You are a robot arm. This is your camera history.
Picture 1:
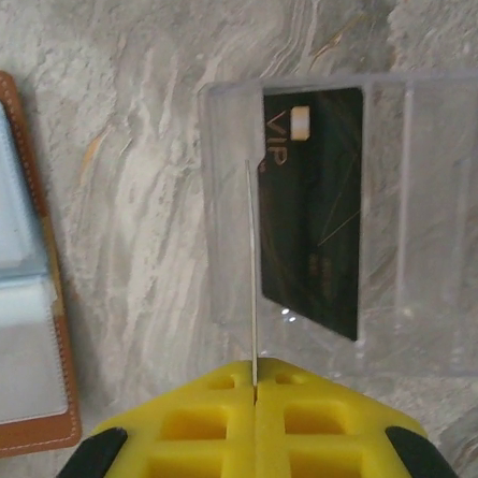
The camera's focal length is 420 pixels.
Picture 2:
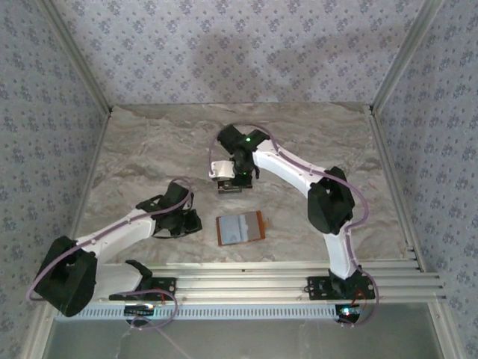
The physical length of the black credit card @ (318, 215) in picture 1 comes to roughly 8 centimeters.
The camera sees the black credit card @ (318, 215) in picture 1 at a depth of 14 centimeters.
